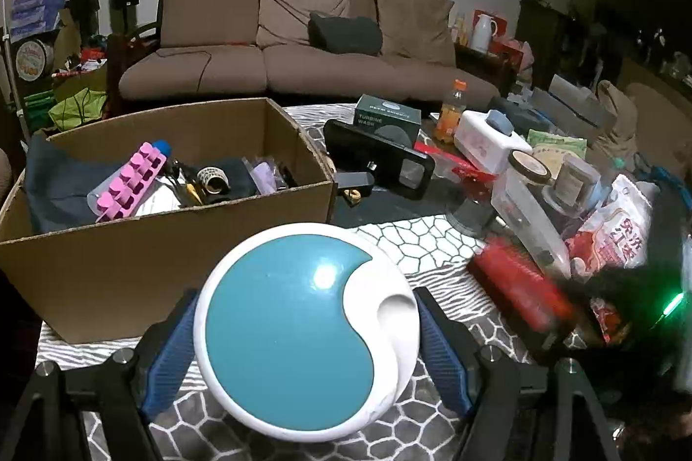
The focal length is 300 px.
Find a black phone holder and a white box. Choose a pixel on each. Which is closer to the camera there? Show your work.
Black phone holder: pixel (383, 159), depth ≈ 46.6 cm
White box: pixel (491, 147), depth ≈ 54.3 cm
Comparison: 46.6 < 54.3
Answer: black phone holder
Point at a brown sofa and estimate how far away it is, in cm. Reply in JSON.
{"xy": [300, 51], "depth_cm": 127.9}
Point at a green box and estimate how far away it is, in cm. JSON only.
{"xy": [388, 115], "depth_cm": 49.4}
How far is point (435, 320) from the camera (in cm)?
9.2
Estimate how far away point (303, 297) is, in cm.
9.6
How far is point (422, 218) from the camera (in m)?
0.443
